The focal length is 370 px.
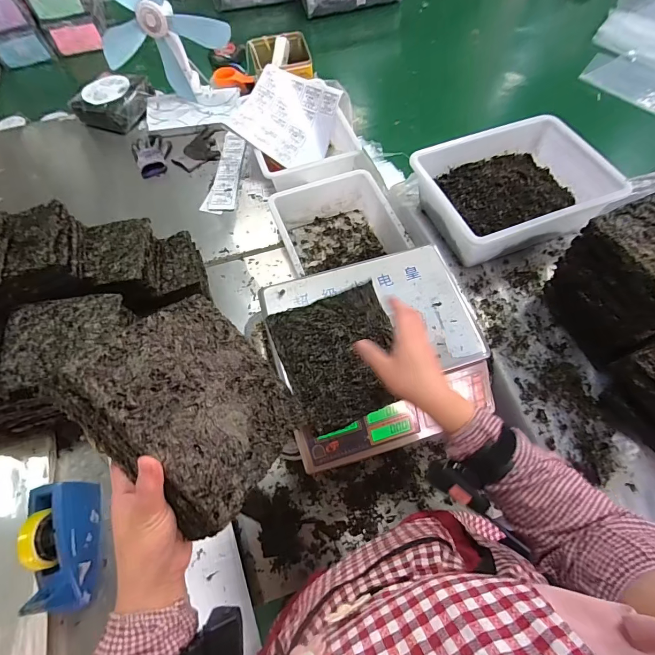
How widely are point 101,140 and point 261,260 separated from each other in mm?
778

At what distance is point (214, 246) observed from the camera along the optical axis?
102.2cm

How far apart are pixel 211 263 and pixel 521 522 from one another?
87.9 cm

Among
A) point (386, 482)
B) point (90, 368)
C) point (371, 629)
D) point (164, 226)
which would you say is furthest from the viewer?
point (164, 226)

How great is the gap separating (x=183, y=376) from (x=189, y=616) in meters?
0.22

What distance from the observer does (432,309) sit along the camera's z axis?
1.943ft

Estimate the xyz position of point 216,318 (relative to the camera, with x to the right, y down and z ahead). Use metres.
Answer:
(-0.132, -0.010, 0.450)

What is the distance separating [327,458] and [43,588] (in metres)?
0.52

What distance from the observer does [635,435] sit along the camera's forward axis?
22.25 inches

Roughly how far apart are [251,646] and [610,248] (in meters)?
0.81

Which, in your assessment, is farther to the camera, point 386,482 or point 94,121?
point 94,121

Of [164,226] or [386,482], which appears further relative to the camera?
[164,226]

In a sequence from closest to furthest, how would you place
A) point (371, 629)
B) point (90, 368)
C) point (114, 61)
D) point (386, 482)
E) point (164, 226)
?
point (371, 629), point (90, 368), point (386, 482), point (164, 226), point (114, 61)

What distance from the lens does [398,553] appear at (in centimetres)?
39.2

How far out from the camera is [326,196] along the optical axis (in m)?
1.00

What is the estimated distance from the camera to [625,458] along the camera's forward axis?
0.56 m

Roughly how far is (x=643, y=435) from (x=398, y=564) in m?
0.47

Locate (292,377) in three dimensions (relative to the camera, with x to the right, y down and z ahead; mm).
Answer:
(-50, 75, 542)

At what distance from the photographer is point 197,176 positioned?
3.769 ft

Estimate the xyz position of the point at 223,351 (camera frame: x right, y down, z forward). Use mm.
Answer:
(-119, 30, 432)

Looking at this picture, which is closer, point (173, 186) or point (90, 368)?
point (90, 368)

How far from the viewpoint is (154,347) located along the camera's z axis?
37.5 centimetres

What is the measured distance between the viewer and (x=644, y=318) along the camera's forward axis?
0.51 meters
